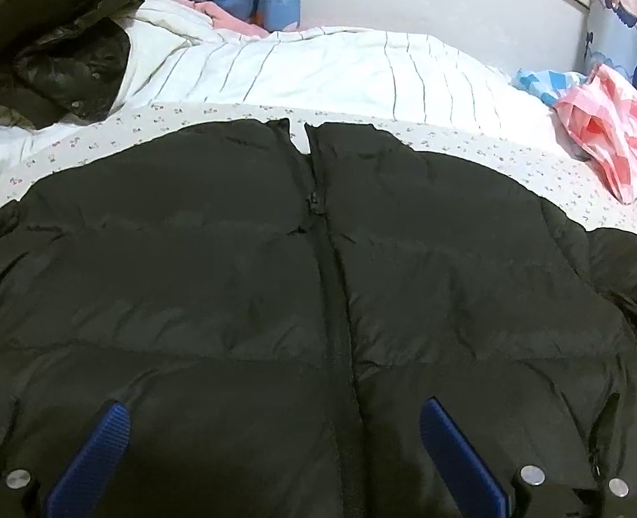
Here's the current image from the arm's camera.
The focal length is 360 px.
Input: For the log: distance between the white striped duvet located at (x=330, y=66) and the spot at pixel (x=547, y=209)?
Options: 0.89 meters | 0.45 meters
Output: 0.45 meters
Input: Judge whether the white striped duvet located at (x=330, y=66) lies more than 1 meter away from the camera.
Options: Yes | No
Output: No
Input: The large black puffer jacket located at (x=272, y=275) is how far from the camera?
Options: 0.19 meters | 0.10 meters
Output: 0.19 meters
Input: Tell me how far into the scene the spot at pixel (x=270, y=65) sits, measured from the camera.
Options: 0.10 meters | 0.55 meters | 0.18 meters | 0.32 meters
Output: 0.55 meters
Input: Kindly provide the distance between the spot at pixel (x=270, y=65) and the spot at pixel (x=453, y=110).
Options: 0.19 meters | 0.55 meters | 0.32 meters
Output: 0.32 meters
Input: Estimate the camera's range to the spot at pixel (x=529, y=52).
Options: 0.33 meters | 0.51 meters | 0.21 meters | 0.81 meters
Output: 0.81 meters
